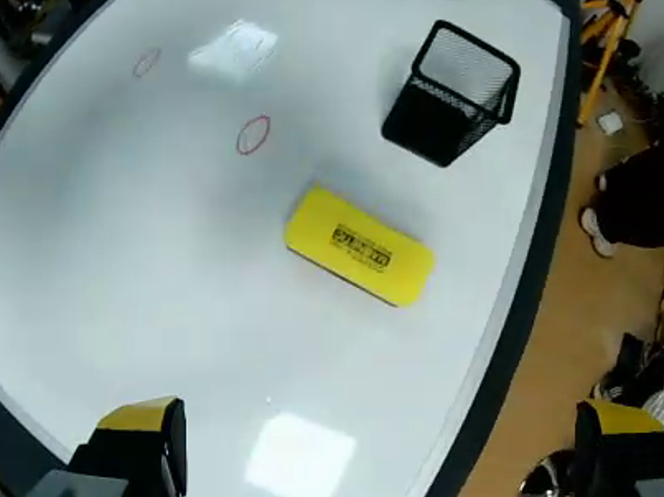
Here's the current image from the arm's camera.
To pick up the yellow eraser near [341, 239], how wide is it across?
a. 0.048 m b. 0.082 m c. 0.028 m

a

